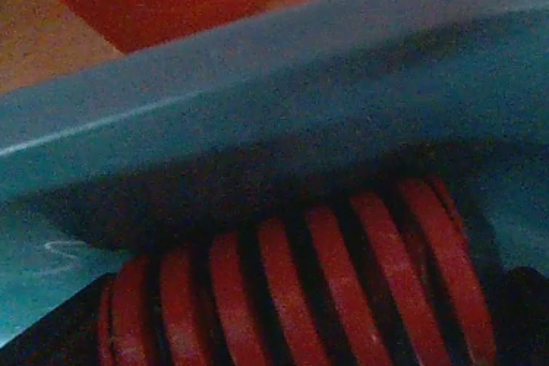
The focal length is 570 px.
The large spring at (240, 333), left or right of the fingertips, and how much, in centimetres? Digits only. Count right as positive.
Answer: -1.1
